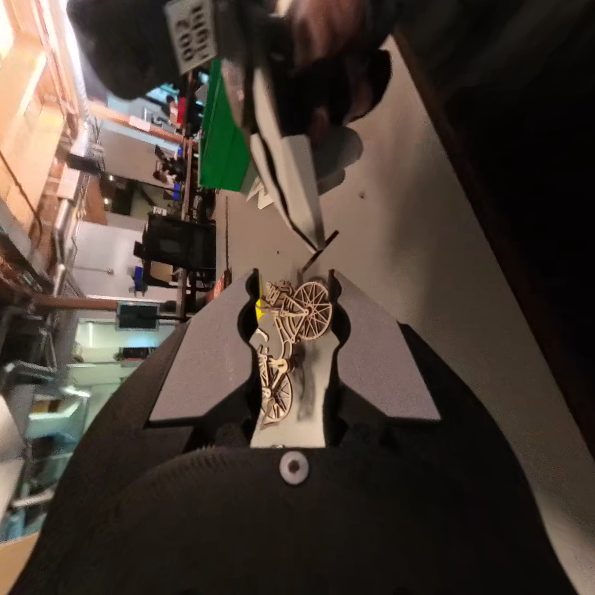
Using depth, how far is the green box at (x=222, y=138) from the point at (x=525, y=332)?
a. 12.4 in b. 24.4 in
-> b. 24.4 in
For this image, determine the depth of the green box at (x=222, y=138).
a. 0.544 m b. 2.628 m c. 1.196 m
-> a. 0.544 m
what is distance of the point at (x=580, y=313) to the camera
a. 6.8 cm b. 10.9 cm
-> b. 10.9 cm
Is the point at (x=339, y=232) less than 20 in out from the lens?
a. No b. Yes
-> b. Yes
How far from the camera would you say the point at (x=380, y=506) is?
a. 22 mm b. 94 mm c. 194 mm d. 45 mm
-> d. 45 mm
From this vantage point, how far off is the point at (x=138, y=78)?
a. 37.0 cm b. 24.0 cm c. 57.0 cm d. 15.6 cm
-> d. 15.6 cm
